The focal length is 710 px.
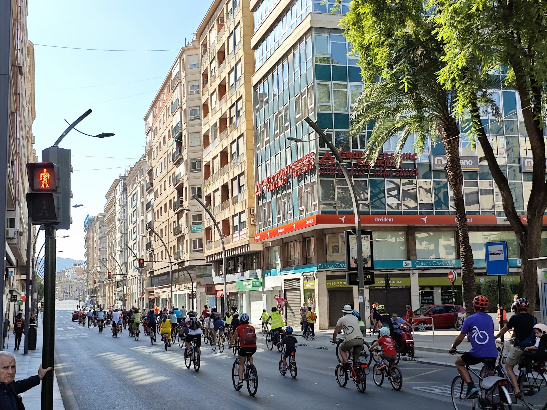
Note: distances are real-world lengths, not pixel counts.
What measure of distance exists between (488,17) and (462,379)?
10.9 metres

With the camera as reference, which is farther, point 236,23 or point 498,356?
point 236,23

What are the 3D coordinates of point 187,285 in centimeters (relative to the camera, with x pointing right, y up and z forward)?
(-920, -861, 7477)

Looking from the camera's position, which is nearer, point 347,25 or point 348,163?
point 347,25

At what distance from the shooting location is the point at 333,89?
44.5m

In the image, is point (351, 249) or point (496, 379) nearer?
point (496, 379)

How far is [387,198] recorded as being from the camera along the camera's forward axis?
148 feet

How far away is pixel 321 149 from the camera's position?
43.5 meters

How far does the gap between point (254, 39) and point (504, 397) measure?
156 feet

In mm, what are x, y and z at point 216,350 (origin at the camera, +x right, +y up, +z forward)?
(-2299, -5857, 28360)

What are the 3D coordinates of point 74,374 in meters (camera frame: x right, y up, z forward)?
(-5.55, -4.72, 19.42)

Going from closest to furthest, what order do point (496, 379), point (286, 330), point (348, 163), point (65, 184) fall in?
point (65, 184) → point (496, 379) → point (286, 330) → point (348, 163)

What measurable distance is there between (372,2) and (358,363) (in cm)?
1199

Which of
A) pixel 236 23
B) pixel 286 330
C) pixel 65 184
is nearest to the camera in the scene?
pixel 65 184

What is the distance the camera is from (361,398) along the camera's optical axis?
42.7 ft

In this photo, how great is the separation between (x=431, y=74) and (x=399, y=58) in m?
1.88

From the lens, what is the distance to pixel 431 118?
1067 inches

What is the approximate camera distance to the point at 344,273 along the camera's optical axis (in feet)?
150

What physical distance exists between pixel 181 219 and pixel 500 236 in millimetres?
35855

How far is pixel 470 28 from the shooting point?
18.4 m

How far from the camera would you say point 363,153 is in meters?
42.7

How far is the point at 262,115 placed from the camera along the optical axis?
5277 cm

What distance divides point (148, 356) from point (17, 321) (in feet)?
32.8
